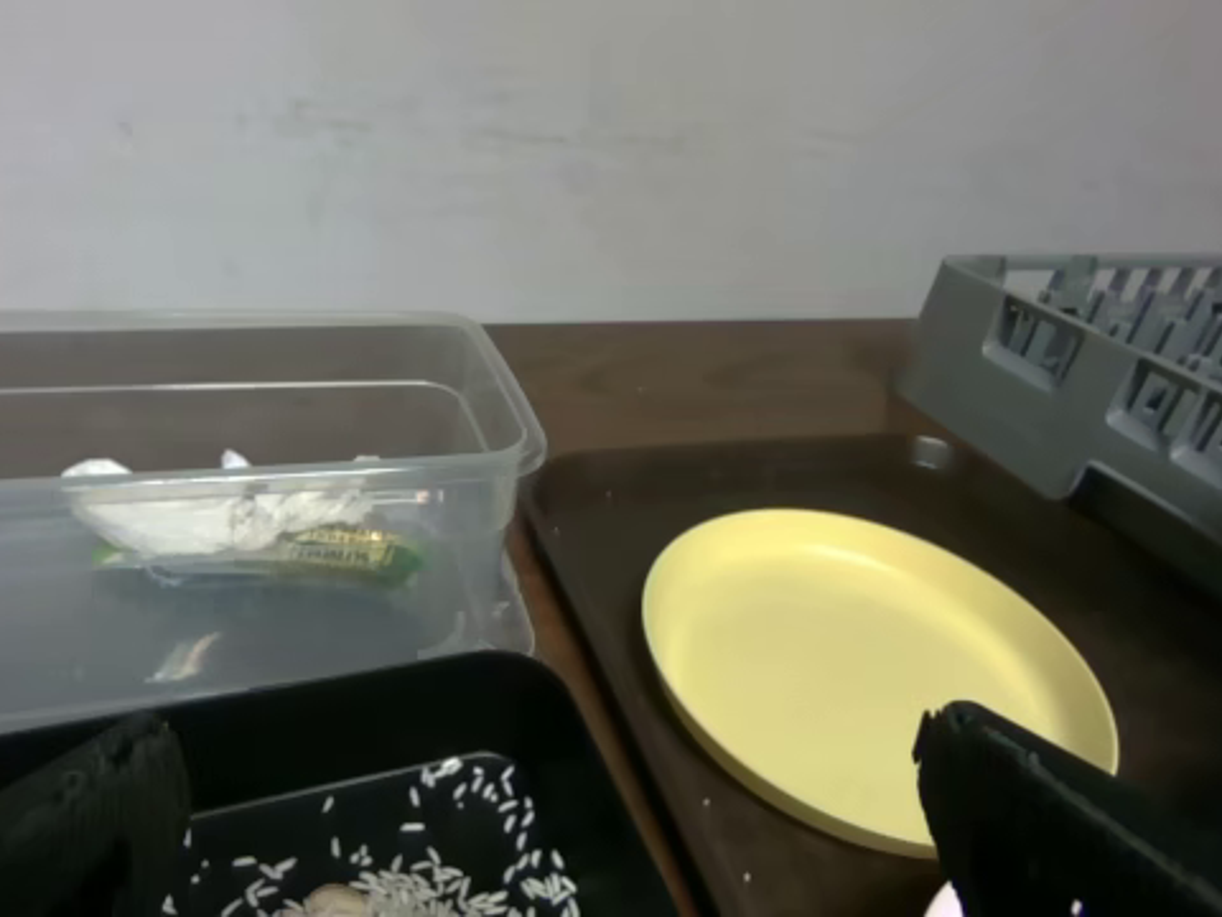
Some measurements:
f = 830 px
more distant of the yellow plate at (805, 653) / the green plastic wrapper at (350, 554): the yellow plate
